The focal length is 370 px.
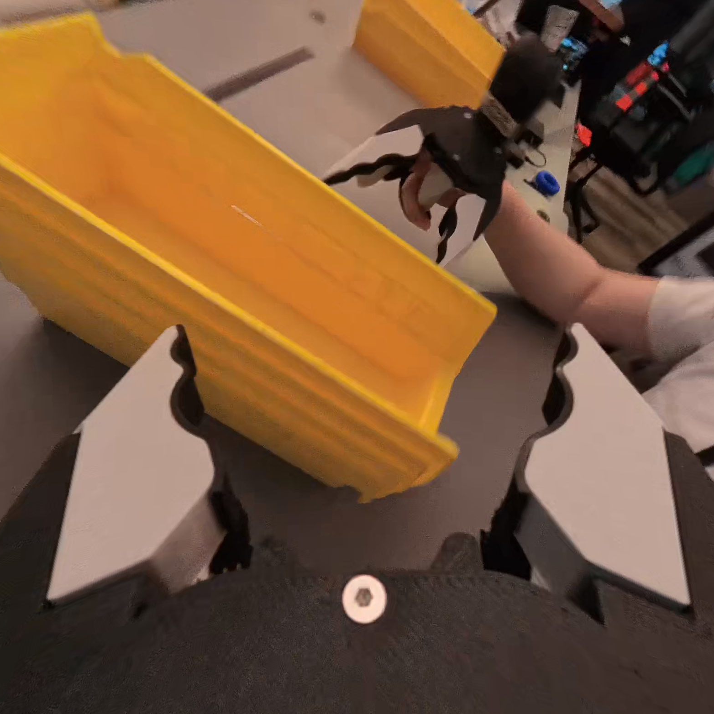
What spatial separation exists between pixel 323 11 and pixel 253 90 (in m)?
0.474

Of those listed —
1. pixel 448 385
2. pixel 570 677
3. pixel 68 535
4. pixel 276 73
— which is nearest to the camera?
pixel 570 677

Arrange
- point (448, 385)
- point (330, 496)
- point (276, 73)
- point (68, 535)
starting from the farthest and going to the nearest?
point (276, 73) → point (330, 496) → point (448, 385) → point (68, 535)

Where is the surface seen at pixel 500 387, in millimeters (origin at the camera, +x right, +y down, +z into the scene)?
(181, 38, 448)

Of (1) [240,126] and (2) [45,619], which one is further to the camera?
(1) [240,126]

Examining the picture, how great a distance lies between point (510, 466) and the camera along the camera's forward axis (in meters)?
0.400

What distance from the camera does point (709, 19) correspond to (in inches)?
48.06

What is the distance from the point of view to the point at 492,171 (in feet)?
1.032

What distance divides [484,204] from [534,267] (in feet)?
0.637

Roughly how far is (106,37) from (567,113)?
133.8cm

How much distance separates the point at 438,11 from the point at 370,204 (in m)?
0.619

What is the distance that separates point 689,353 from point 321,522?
0.468 meters

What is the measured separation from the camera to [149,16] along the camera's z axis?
49.9 cm

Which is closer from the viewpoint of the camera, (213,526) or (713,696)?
(713,696)

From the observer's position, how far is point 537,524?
2.55 inches

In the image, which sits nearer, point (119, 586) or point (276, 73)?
point (119, 586)

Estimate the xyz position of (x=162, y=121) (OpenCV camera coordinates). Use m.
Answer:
(-0.114, -0.140, 0.220)

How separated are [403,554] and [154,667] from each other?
0.304 metres

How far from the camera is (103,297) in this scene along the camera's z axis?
0.661 ft

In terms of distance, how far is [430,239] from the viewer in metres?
0.530

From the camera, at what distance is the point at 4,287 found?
0.293 m

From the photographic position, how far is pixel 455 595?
5.1 centimetres

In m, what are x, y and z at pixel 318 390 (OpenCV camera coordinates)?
(-0.017, 0.016, 0.177)
